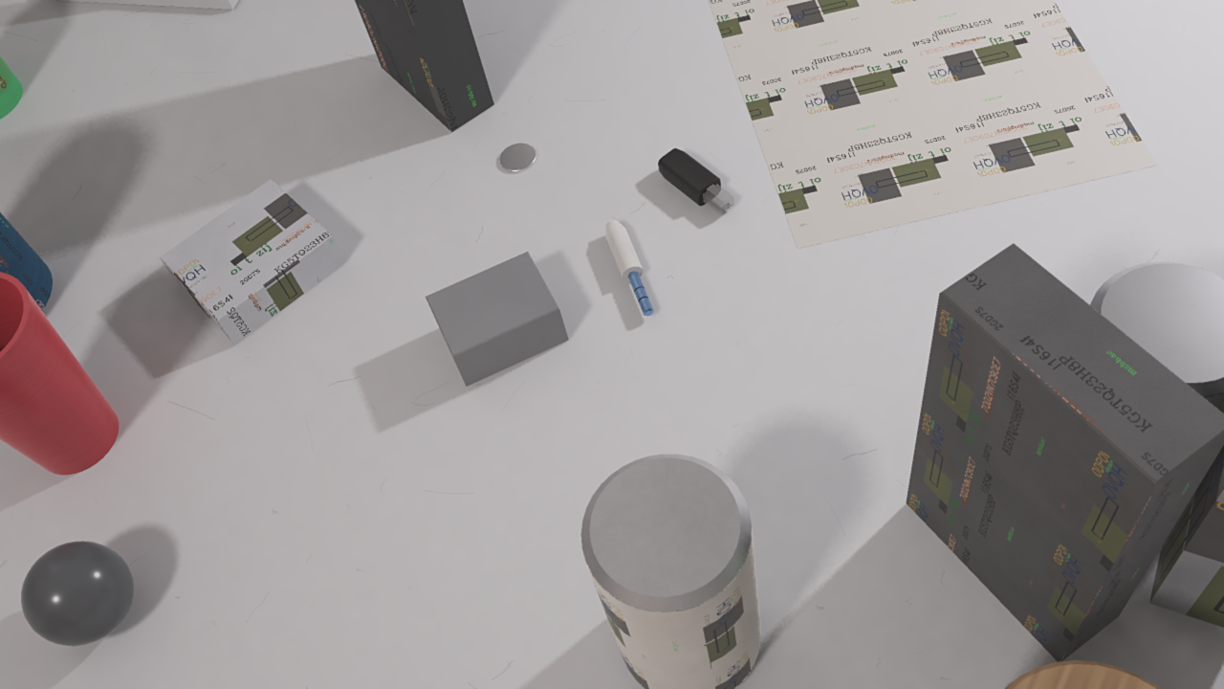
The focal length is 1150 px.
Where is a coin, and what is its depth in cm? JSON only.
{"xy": [517, 157], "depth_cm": 72.8}
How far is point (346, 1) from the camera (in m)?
0.843
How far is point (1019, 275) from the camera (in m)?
0.420
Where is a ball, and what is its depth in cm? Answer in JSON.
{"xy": [77, 593], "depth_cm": 54.8}
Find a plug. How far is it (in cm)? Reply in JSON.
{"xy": [694, 180], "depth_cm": 68.1}
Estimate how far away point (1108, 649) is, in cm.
51.2
